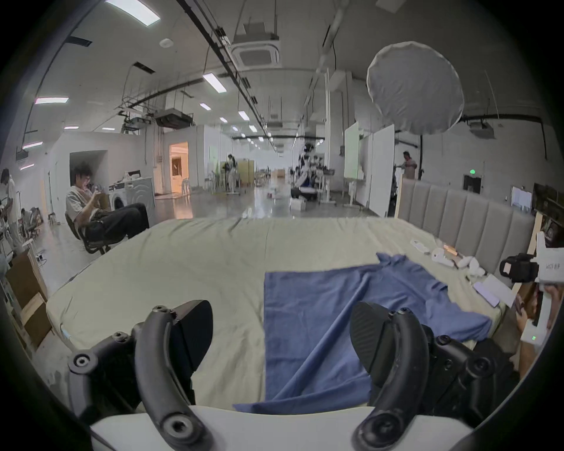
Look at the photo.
Depth of pixel (409, 166) from the viewer in cm? No need to be exact.
353 cm
Need depth of pixel (377, 136) from the camera. (Unit: cm) No need to be exact.
285 cm
How far back from the lens is pixel (365, 119) in cm? No need to be exact.
538 cm
Can you tell how far pixel (424, 205) is from the camera in cm? No need to be exact.
90 cm
Which is at a greater distance from the camera, pixel (357, 109) or pixel (340, 255)?
Pixel (357, 109)
